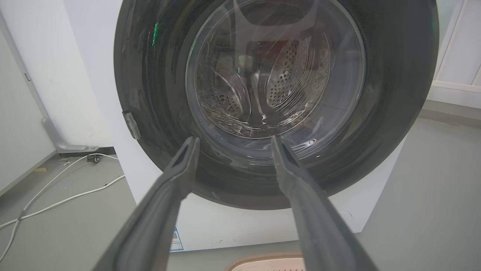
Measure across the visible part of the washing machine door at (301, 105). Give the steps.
Real span ≈ 48.9 cm
Endpoints: (120, 105), (422, 105)
Span in the image = 422 − 120 = 302 px
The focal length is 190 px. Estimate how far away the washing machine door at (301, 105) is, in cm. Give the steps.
Depth = focal length × real span / span in the image = 190 × 48.9 / 302 = 30.8 cm
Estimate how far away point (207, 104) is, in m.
0.356
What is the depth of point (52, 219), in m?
0.659
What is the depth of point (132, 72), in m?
0.264
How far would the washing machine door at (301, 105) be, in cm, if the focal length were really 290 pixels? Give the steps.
Depth = focal length × real span / span in the image = 290 × 48.9 / 302 = 47.0 cm
